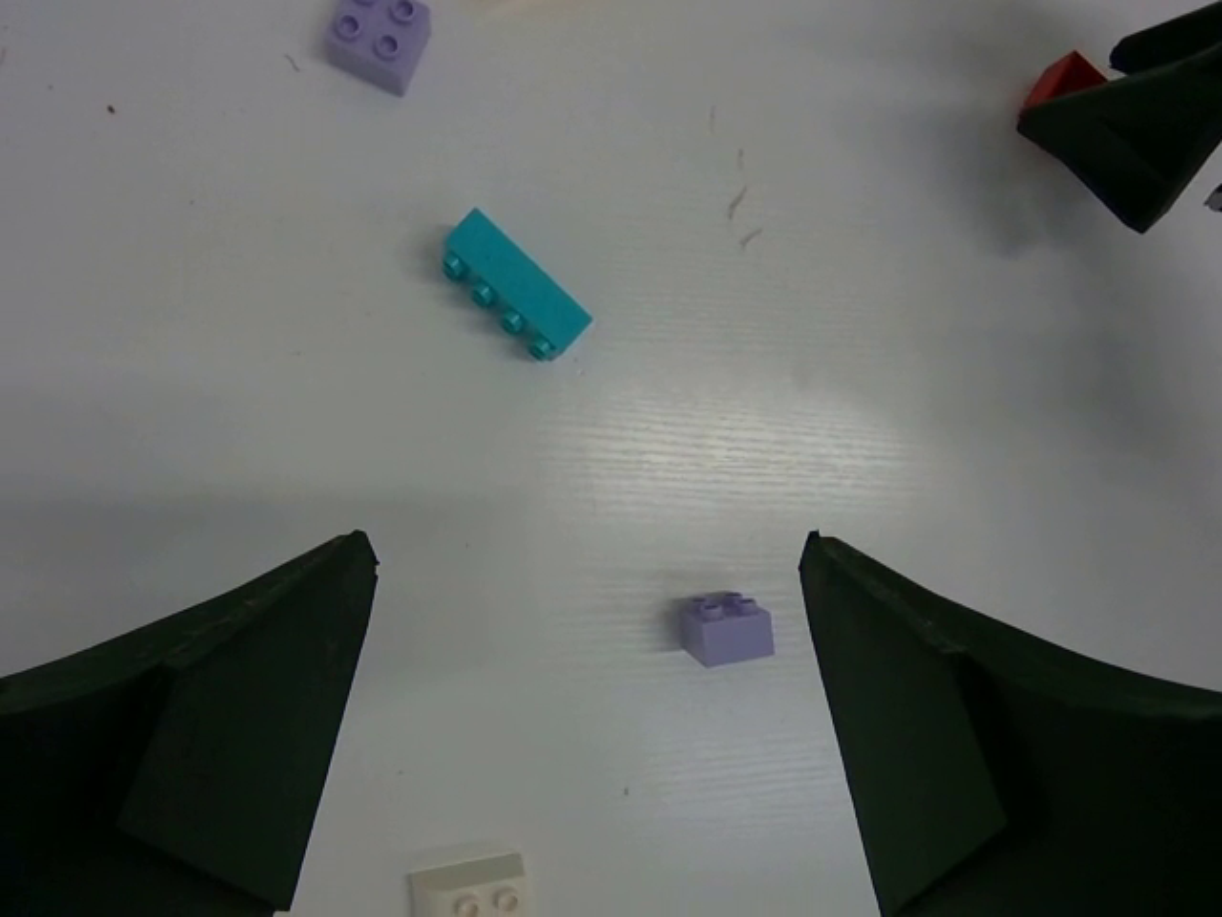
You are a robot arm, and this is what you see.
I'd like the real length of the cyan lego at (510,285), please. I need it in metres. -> 0.063 m or so.
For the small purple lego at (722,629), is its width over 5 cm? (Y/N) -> N.
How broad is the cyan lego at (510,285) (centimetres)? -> Looks like 2.4 cm.
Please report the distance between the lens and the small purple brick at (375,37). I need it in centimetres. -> I'd estimate 29.4 cm.
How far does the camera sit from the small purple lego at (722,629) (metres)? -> It's 0.317 m away.
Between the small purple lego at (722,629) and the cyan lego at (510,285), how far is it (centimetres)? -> Roughly 16.7 cm in a straight line.
